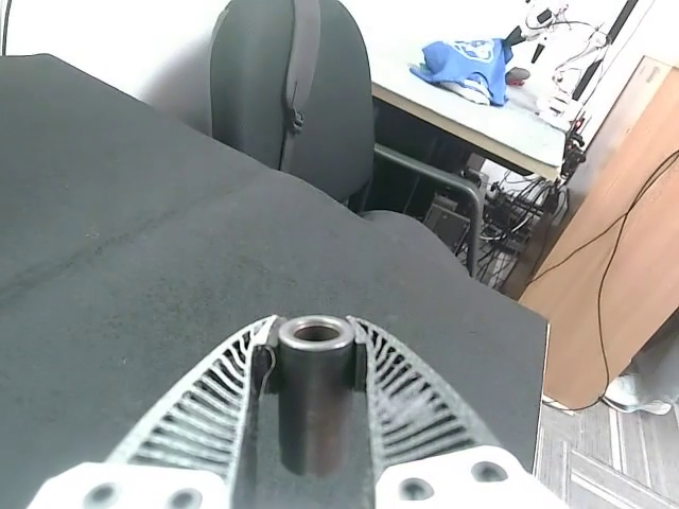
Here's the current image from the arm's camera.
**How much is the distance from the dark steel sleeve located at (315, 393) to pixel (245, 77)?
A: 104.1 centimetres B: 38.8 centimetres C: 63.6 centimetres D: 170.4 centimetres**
C: 63.6 centimetres

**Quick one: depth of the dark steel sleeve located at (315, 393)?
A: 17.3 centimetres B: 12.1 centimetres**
B: 12.1 centimetres

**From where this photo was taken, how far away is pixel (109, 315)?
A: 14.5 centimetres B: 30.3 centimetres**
B: 30.3 centimetres

